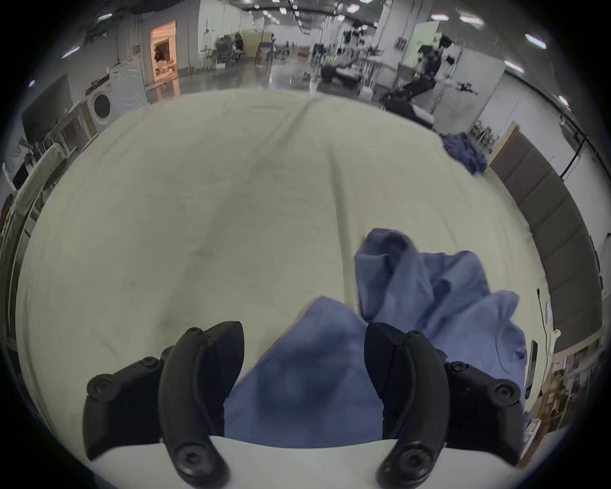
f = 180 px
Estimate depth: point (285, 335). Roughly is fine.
13 centimetres.
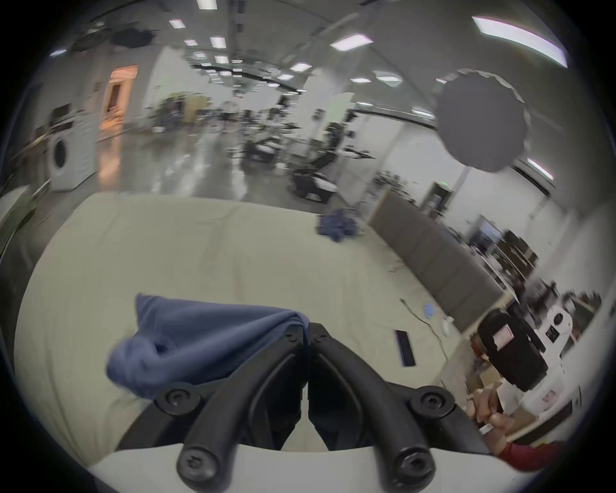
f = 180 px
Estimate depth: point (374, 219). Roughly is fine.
141 centimetres.
